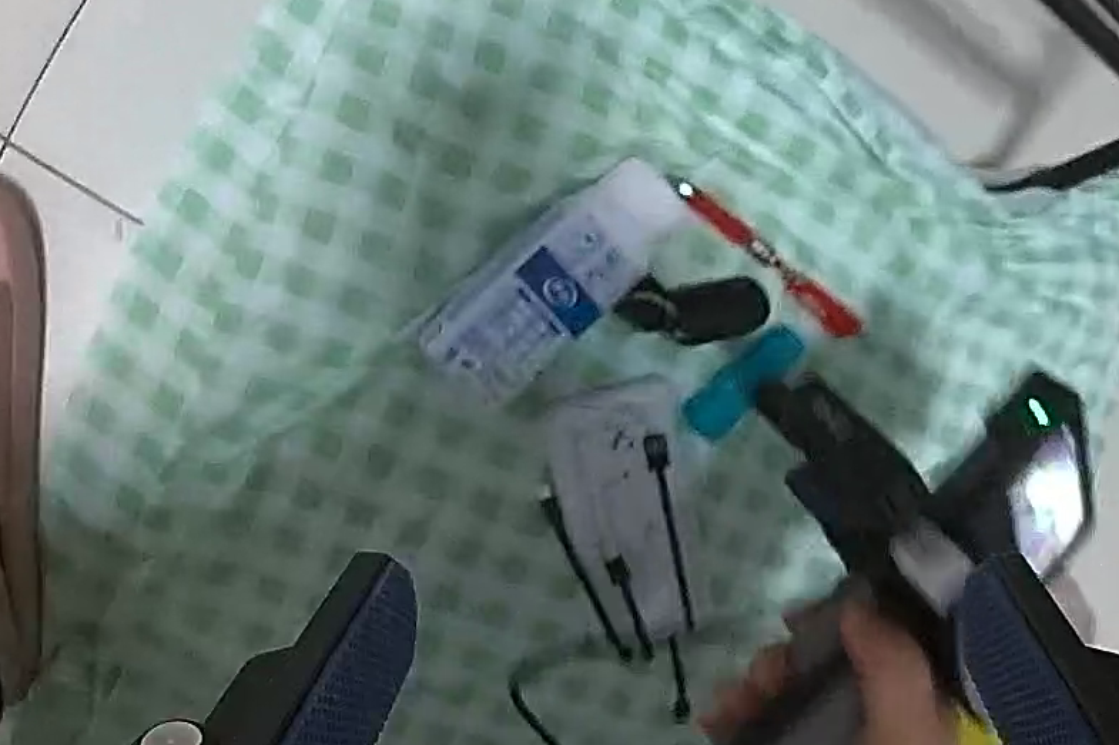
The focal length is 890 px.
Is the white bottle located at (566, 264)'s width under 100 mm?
Yep
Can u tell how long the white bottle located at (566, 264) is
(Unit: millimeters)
125
